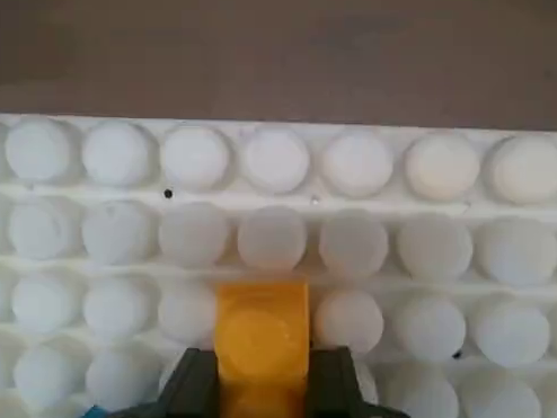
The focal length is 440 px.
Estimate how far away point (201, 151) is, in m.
0.17
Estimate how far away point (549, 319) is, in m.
0.17
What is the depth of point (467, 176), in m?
0.16
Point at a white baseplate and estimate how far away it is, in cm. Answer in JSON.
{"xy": [472, 248], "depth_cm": 16.6}
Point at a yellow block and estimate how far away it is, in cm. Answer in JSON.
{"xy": [258, 384], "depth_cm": 12.3}
